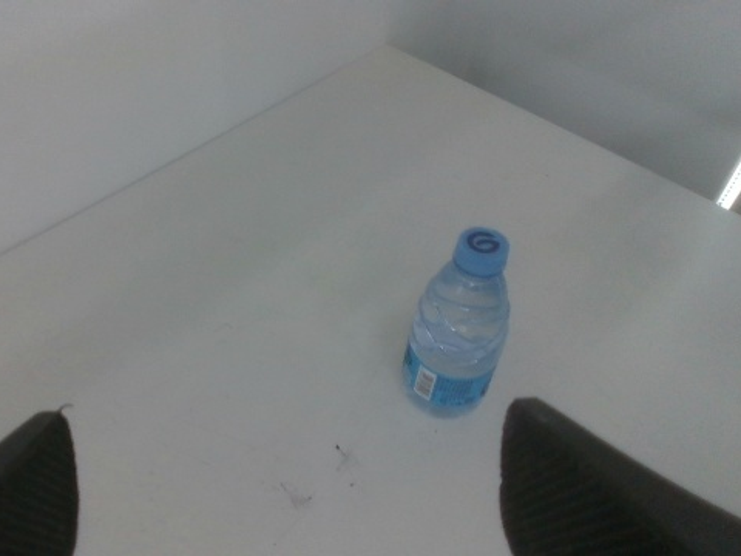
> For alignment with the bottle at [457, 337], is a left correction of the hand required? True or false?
False
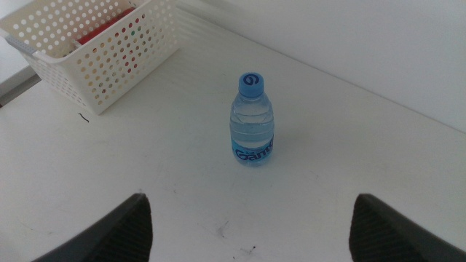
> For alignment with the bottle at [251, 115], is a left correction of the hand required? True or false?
False
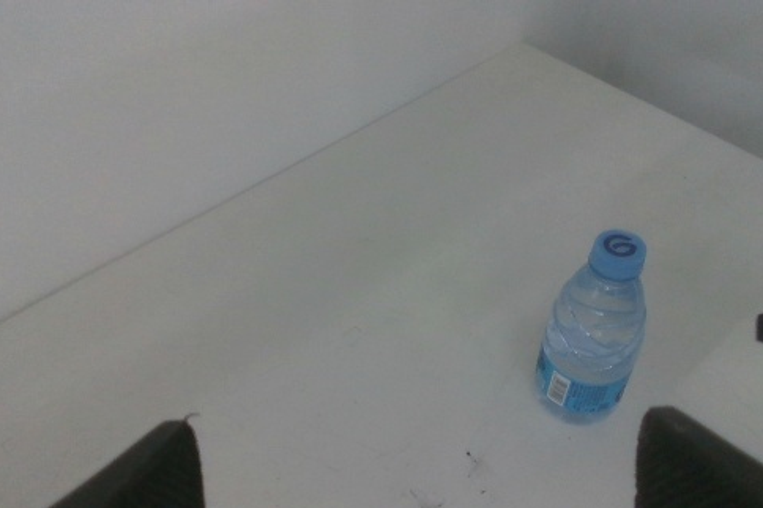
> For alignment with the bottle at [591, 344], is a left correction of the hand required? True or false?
False
